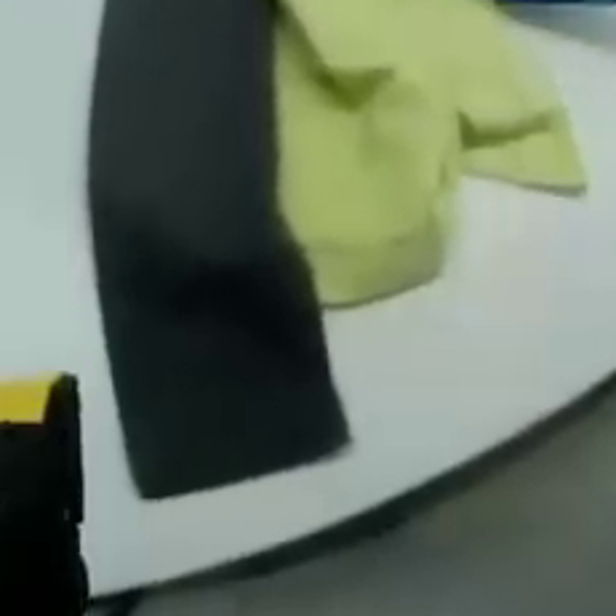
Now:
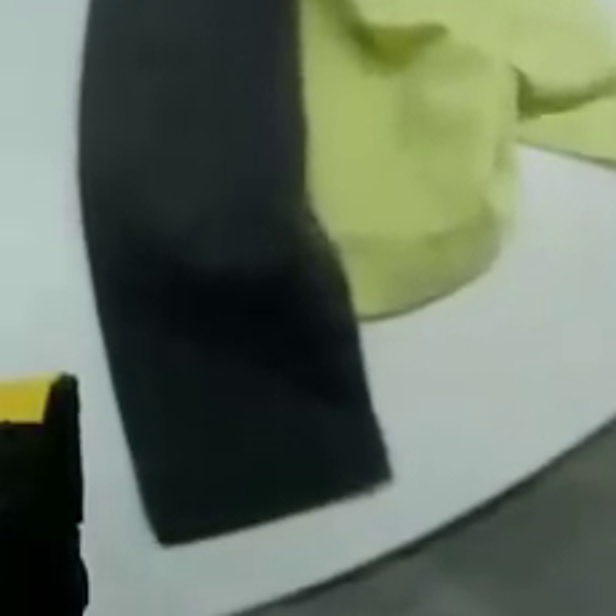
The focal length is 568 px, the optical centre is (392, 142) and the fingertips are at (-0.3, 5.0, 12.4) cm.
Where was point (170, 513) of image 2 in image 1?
[154, 470]
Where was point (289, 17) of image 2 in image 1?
[266, 64]
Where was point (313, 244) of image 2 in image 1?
[284, 246]
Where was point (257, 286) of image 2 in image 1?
[236, 277]
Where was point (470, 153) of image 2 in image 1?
[419, 173]
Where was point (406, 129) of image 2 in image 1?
[365, 153]
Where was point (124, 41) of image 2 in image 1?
[127, 82]
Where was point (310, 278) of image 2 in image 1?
[283, 275]
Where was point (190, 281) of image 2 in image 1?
[181, 271]
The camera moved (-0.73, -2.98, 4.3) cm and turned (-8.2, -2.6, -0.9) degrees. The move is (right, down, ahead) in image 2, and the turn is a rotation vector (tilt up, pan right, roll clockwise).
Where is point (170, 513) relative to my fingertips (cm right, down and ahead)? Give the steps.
In image 1: (154, 470)
Lens distortion: too large to triangulate
Estimated depth ~ 15.1 cm
Right of the camera ~ -7.5 cm
Down from the camera ~ 12.6 cm
Offset = (right, down, depth) - fingertips = (-7.5, 12.6, 15.1) - (-0.3, 5.0, 12.4) = (-7.2, 7.6, 2.7) cm
Between the fingers? no
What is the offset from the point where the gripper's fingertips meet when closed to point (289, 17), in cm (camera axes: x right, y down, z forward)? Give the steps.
In image 1: (266, 64)
Lens distortion: small
With the camera's turn undone = (266, 64) rotated by (8.2, 2.6, 0.9) degrees = (291, -22)
Shift in y = -22 - 17 = -39 px
Pixels from centre = -22 - 142 = -164 px
Depth = (focal length * move down - pixels from centre * move ahead) / shift = (568 * (-2.98) - (-164) * 4.3) / (-39) = (-1692.64 - (-705.2)) / (-39) = -987.44 / (-39) = 25.3 cm
Right of the camera ~ -4.7 cm
Down from the camera ~ -5.8 cm
Offset = (right, down, depth) - fingertips = (-4.7, -5.8, 25.3) - (-0.3, 5.0, 12.4) = (-4.4, -10.8, 12.9) cm
Between the fingers? no
